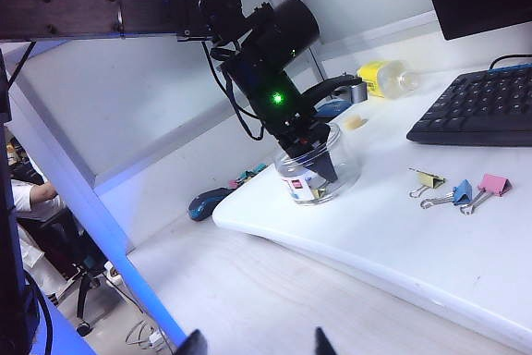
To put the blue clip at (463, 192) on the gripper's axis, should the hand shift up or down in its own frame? down
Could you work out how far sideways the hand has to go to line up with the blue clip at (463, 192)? 0.156 m right
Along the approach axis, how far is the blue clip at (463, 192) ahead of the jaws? 0.267 m
